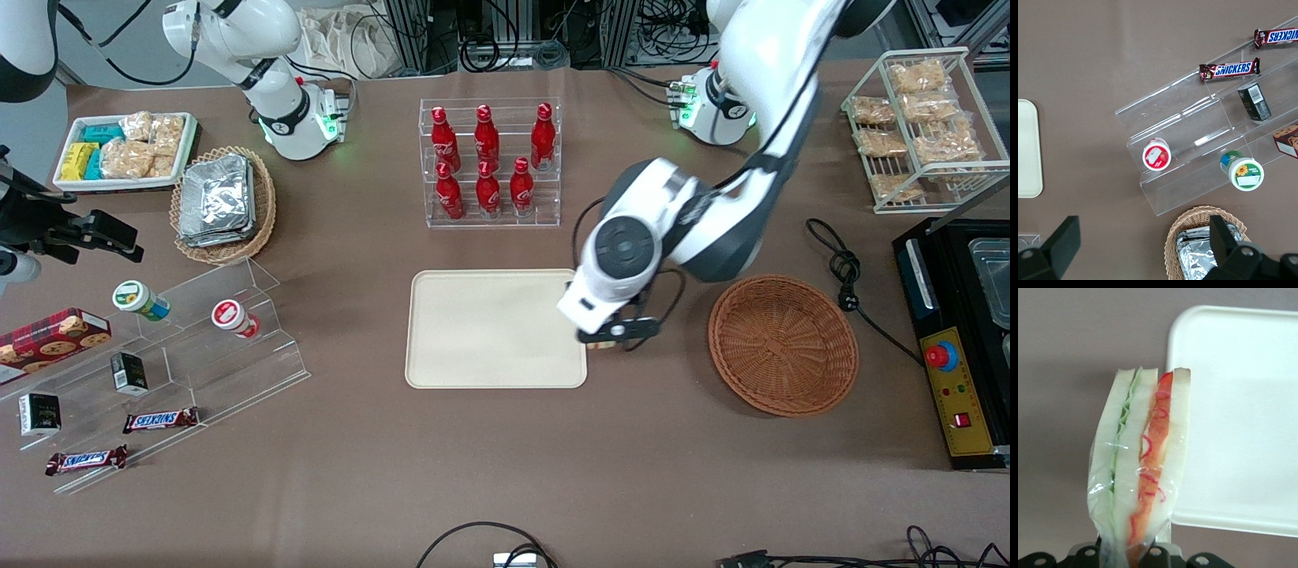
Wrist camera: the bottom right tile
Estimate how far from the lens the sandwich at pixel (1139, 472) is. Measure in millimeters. 143
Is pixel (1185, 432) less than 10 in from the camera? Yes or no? Yes
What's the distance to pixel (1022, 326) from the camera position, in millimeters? 314
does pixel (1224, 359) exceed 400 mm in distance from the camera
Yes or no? No
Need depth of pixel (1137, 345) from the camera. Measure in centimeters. 31.2
